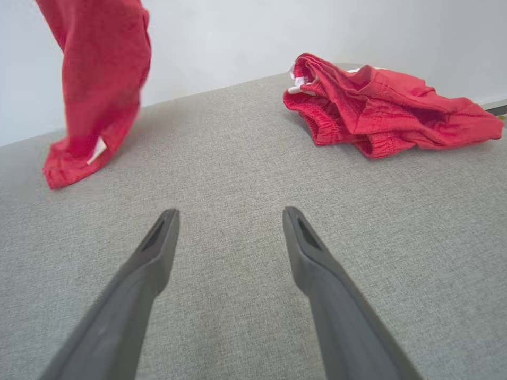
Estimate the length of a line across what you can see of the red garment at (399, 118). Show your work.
Actual span ≈ 17.5 cm
Edges: (295, 93), (487, 139)
Span in the image = √((487 − 295)² + (139 − 93)²) = 197 px
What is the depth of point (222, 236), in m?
0.194
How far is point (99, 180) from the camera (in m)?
0.262
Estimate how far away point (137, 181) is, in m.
0.250
